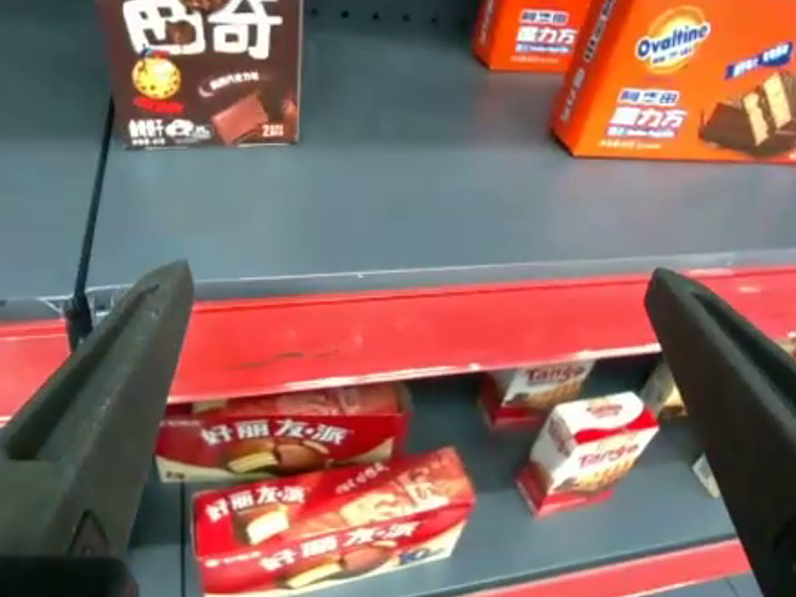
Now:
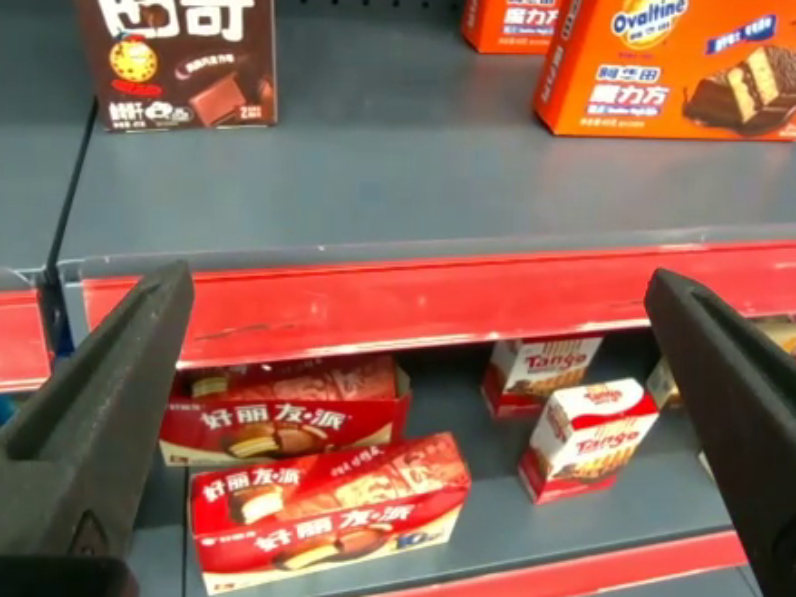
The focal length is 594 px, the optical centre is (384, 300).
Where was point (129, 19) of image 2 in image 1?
[154, 35]
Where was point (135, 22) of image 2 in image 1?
[160, 39]
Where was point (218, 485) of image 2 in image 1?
[221, 504]
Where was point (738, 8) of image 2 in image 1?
[758, 35]
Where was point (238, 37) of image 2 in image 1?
[264, 55]
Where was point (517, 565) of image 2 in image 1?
[519, 579]
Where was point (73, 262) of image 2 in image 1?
[103, 289]
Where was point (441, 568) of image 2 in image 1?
[443, 584]
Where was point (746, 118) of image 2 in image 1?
[758, 141]
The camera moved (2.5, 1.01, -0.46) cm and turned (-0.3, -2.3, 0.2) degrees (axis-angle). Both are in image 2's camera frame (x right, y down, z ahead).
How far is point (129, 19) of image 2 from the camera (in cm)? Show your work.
Match in image 1: (154, 35)
Lens distortion: small
With the camera's turn undone = (154, 35) rotated by (0.3, 2.3, -0.2) degrees = (180, 36)
Parallax in x = 180 − 129 = 51 px
Pixels from centre = 180 − 384 = -204 px
Depth = (focal length × move right − pixels from centre × move ahead) / parallax = (594 × 2.5 − (-204) × (-0.46)) / 51 = (1485 − 93.84) / 51 = 1391.16 / 51 = 27.3 cm
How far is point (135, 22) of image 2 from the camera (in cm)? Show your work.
Match in image 1: (160, 39)
Lens distortion: small
With the camera's turn undone = (160, 39) rotated by (0.3, 2.3, -0.2) degrees = (185, 40)
Parallax in x = 185 − 135 = 50 px
Pixels from centre = 185 − 384 = -199 px
Depth = (focal length × move right − pixels from centre × move ahead) / parallax = (594 × 2.5 − (-199) × (-0.46)) / 50 = (1485 − 91.54) / 50 = 1393.46 / 50 = 27.9 cm
